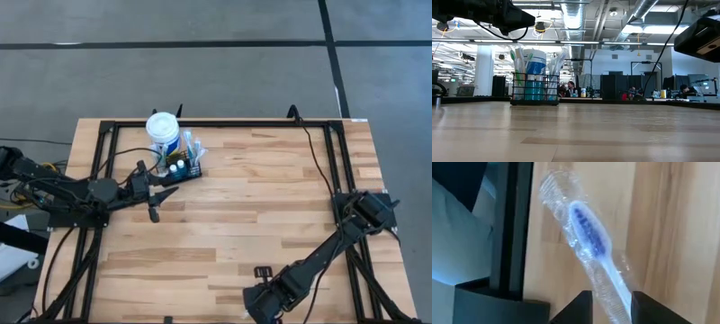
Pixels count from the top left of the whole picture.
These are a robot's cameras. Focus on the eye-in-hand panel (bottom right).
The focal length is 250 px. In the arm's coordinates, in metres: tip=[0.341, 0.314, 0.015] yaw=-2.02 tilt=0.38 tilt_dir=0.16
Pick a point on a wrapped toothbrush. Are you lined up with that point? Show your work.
Wrapped toothbrush: at (586, 231)
Going straight down, the gripper lands at: (617, 292)
Error right in the picture ≈ -0.016 m
Error up in the picture ≈ 0.030 m
Picture right, in the arm's axes = (cos(yaw), sin(yaw)) = (cos(-2.02), sin(-2.02)) = (-0.434, -0.901)
Picture up, in the arm's axes = (-sin(yaw), cos(yaw)) = (0.901, -0.434)
Move = error right × picture right + error up × picture up = -0.016 × (-0.434, -0.901) + 0.030 × (0.901, -0.434) = (0.034, 0.001) m
Goal = tip + move = (0.341, 0.314) + (0.034, 0.001) = (0.375, 0.315) m
Length of the move = √(0.034² + 0.001²) = 0.034 m
Lined up (within 0.02 m)? 0.034 ≥ 0.02, so no
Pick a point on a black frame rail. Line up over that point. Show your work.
Black frame rail: at (512, 218)
Going straight down, the gripper lands at: (617, 292)
Error right in the picture ≈ -0.059 m
Error up in the picture ≈ 0.039 m
Picture right, in the arm's axes = (cos(yaw), sin(yaw)) = (cos(-2.02), sin(-2.02)) = (-0.434, -0.901)
Picture up, in the arm's axes = (-sin(yaw), cos(yaw)) = (0.901, -0.434)
Move = error right × picture right + error up × picture up = -0.059 × (-0.434, -0.901) + 0.039 × (0.901, -0.434) = (0.061, 0.036) m
Goal = tip + move = (0.341, 0.314) + (0.061, 0.036) = (0.402, 0.350) m
Length of the move = √(0.061² + 0.036²) = 0.071 m
Lined up to begin with (within 0.02 m)? 0.071 ≥ 0.02, so no
